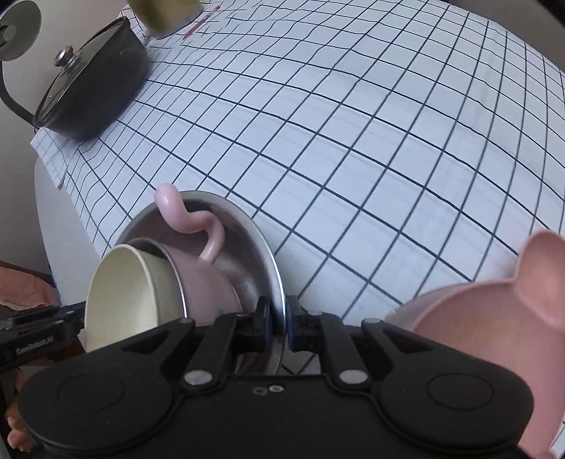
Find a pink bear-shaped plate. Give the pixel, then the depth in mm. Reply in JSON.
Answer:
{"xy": [494, 317], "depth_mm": 126}

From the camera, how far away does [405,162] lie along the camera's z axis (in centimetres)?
20.7

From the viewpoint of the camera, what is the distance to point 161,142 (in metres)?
0.304

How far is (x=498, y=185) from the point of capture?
174mm

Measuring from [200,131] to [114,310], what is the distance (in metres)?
0.225

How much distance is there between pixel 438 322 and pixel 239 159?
0.748 ft

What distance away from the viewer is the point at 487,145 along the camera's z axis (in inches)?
7.26

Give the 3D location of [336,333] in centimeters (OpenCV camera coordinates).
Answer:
(1.9, 3.1, 8.3)

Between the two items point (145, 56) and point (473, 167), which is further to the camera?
point (145, 56)

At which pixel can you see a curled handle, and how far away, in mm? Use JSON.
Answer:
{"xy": [190, 222], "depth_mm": 145}

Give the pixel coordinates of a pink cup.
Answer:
[204,286]

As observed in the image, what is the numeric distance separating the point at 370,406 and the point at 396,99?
27.4 cm

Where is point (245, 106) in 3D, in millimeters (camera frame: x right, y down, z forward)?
(-40, -157, 277)

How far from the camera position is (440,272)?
0.177 metres

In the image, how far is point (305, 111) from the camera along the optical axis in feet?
0.821

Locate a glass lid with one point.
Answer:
(72, 75)

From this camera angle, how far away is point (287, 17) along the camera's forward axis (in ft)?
1.028

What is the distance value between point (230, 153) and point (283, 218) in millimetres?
98

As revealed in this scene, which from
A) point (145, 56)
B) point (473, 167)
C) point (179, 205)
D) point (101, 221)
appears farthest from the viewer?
point (145, 56)

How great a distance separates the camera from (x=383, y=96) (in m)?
0.229

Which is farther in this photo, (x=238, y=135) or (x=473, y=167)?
(x=238, y=135)
